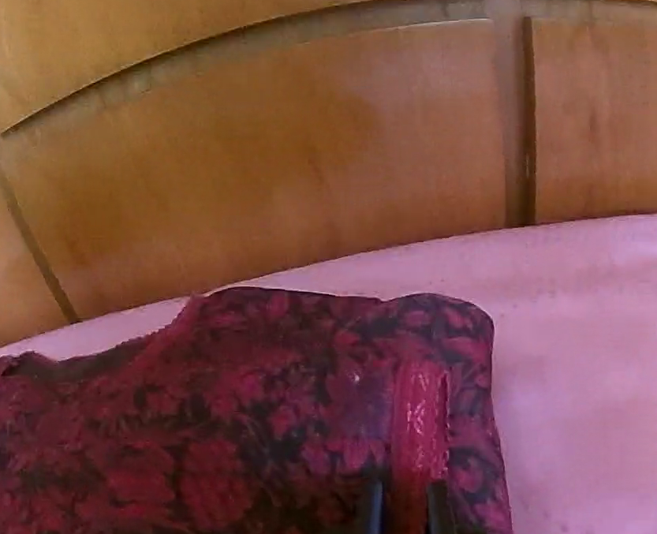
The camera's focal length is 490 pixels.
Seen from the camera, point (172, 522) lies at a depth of 116 mm.
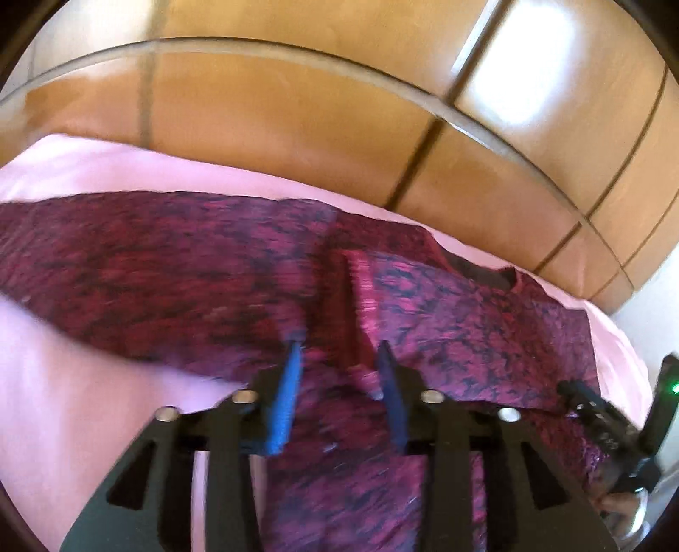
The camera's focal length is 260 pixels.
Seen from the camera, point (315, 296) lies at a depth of 172 mm.
